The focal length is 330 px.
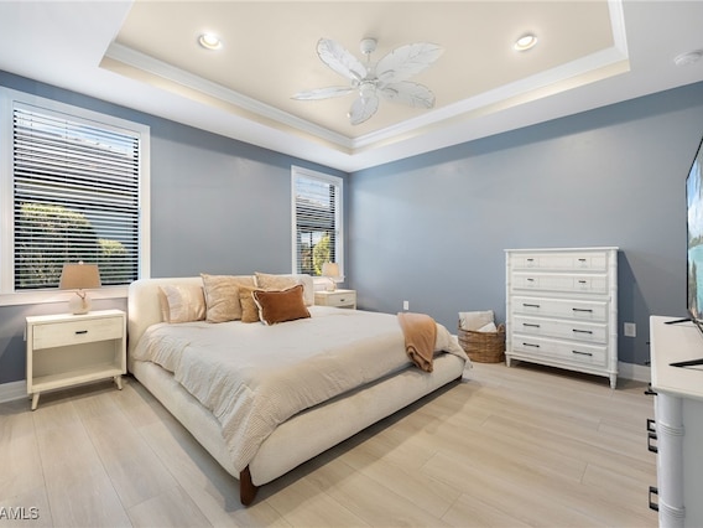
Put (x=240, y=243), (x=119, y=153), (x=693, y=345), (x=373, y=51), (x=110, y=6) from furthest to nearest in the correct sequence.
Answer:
(x=240, y=243) → (x=119, y=153) → (x=373, y=51) → (x=110, y=6) → (x=693, y=345)

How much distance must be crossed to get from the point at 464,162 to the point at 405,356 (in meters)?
2.85

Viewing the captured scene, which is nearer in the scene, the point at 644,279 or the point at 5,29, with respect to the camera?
the point at 5,29

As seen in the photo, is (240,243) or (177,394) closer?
(177,394)

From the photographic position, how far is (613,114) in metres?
3.18

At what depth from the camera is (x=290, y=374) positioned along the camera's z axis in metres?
1.69

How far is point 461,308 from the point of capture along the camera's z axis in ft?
13.9

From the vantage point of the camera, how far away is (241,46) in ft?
8.68

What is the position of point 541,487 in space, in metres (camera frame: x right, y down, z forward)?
(0.92, 1.09, 1.60)

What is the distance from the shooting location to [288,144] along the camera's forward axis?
4.21 metres

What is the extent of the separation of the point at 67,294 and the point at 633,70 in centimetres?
503

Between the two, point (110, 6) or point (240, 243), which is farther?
point (240, 243)

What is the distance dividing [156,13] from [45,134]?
59.6 inches

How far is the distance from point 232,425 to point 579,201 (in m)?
3.70

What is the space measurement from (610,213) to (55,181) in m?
5.11

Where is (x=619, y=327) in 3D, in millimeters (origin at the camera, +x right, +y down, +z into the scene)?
(2564, 610, 3156)

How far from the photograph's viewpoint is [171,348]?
2.35m

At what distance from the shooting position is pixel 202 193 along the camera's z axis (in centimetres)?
375

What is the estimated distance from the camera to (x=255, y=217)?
4263mm

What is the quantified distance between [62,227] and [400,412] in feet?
10.7

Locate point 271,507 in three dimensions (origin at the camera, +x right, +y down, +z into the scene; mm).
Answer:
(-363, 1104, 1483)

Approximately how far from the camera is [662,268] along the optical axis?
294 cm

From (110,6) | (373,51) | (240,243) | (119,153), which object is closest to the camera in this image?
(110,6)
